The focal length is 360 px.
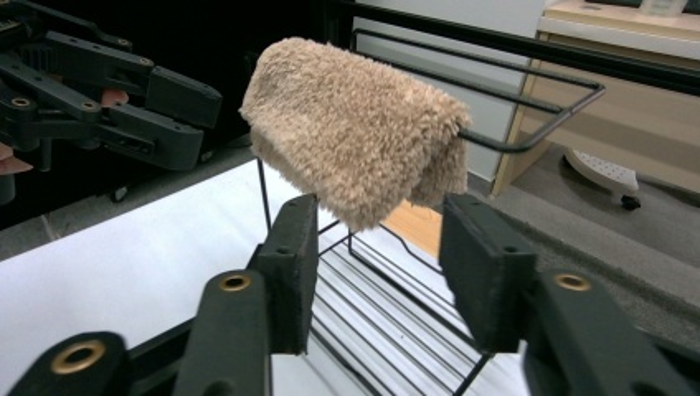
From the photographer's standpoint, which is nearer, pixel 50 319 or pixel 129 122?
pixel 129 122

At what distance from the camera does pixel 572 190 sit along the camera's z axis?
1602 mm

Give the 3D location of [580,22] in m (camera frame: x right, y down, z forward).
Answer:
(0.686, -0.522, 1.058)

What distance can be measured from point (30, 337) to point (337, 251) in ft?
1.066

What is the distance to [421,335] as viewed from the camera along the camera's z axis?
363 millimetres

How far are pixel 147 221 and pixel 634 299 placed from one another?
4.569 feet

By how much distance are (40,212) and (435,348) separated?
1.652 metres

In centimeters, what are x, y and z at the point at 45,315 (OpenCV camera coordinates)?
(-31.8, 12.4, 37.2)

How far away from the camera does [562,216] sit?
1.459 metres

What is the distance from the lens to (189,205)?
522 mm

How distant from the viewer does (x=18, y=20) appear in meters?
0.182

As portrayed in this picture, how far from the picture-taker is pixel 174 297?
39.4 cm

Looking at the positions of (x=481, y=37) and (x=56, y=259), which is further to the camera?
(x=481, y=37)

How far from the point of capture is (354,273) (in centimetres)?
42.6

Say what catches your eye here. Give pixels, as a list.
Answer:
- towel (355, 124)

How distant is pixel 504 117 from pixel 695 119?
20.97 inches

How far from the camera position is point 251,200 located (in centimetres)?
53.4

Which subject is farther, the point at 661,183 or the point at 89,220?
the point at 661,183
